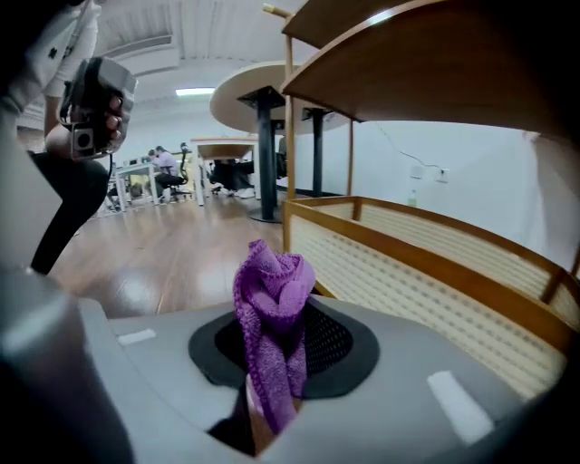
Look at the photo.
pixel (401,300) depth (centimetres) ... 12
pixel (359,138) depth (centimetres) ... 108
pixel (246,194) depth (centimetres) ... 181
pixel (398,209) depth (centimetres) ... 32
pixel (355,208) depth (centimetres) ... 44
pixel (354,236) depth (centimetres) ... 16
